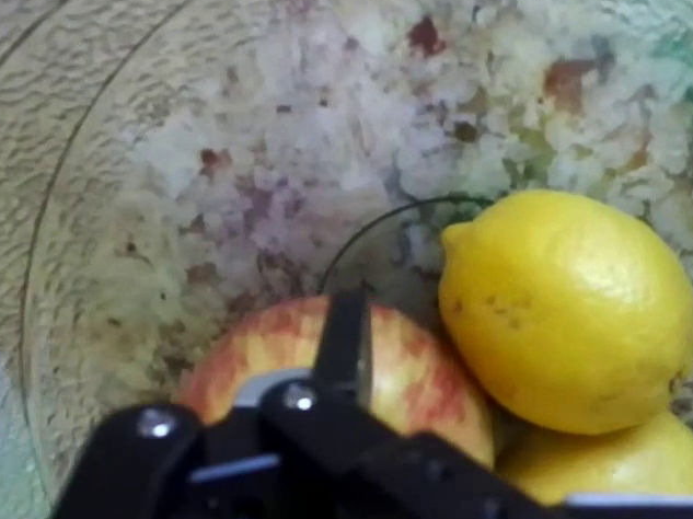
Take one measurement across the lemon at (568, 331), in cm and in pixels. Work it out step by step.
Real size: about 5.6 cm
Endpoints: (568, 194), (568, 431)
Size in the image = 431 - 194 = 237 px
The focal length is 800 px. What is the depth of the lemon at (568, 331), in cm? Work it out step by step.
Depth = focal length * real size / size in the image = 800 * 5.6 / 237 = 18.9 cm
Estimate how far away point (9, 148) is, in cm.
18.5
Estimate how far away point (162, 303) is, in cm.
24.8
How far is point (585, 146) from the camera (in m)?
0.226
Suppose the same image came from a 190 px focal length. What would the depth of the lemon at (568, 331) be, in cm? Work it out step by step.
Depth = focal length * real size / size in the image = 190 * 5.6 / 237 = 4.5 cm
